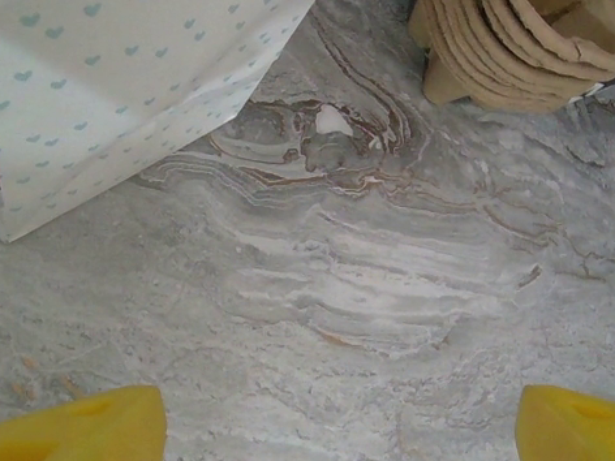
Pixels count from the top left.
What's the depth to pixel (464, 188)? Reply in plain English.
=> Roughly 11.6 inches.
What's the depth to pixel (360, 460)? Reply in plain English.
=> Roughly 8.7 inches.
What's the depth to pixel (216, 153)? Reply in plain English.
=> Roughly 9.3 inches.
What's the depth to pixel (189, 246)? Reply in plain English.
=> Roughly 8.6 inches.
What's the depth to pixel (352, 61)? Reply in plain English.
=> Roughly 11.4 inches.
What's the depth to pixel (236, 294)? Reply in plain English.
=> Roughly 8.7 inches.
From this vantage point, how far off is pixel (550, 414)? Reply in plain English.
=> About 3.0 inches from the camera.
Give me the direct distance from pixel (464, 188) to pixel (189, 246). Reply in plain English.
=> Around 6.5 inches.
